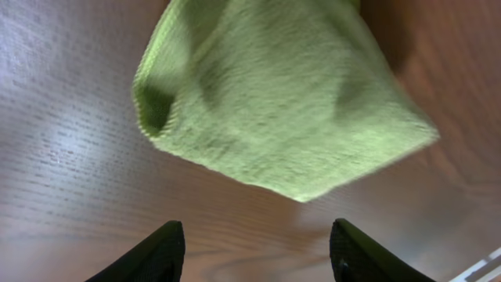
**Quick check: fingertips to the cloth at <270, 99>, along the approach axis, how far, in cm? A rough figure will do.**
about 4 cm

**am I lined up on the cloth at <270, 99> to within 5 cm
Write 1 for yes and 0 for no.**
1

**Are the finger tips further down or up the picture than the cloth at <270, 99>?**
down

